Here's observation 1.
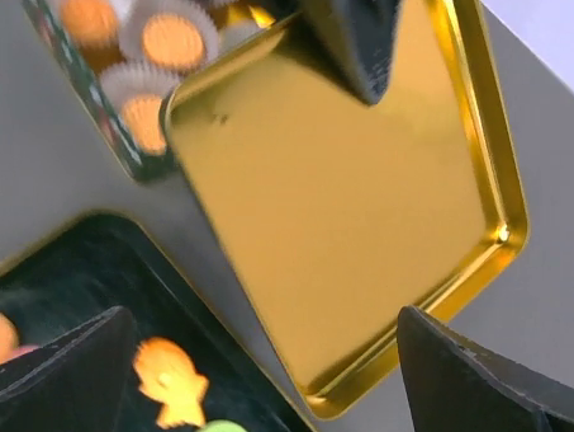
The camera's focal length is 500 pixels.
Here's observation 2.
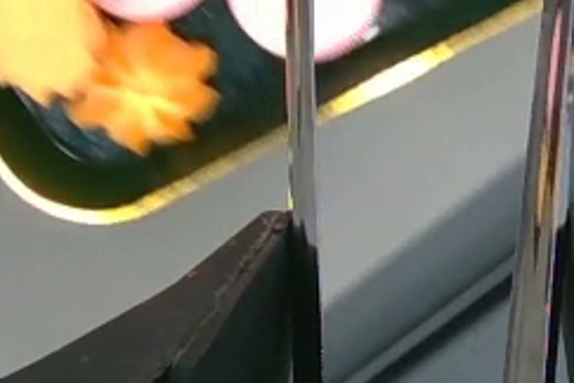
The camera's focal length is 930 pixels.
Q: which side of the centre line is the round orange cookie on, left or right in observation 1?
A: left
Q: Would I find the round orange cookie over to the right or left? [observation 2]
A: left
